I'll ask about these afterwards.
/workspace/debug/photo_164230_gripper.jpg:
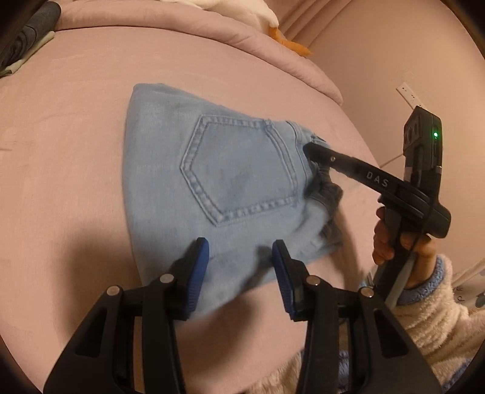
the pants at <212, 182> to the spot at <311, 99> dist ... 52.5cm
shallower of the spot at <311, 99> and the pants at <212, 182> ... the pants at <212, 182>
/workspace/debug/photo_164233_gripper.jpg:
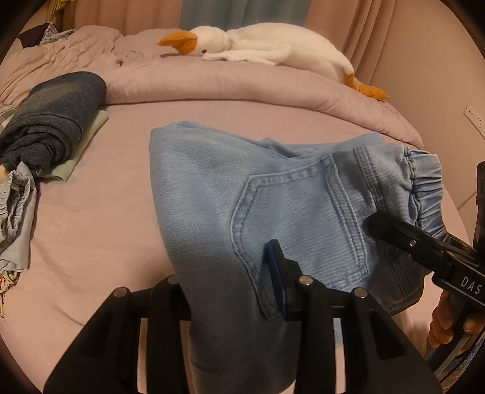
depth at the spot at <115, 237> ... 15.1cm
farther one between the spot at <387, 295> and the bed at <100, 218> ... the bed at <100, 218>
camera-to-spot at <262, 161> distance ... 13.8cm
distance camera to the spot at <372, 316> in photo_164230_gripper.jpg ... 4.7cm
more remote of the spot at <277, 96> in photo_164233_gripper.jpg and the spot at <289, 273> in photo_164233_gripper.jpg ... the spot at <277, 96> in photo_164233_gripper.jpg
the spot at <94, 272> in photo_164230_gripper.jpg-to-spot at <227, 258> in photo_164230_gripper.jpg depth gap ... 5.0cm
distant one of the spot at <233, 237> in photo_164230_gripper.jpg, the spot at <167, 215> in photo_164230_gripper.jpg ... the spot at <233, 237> in photo_164230_gripper.jpg
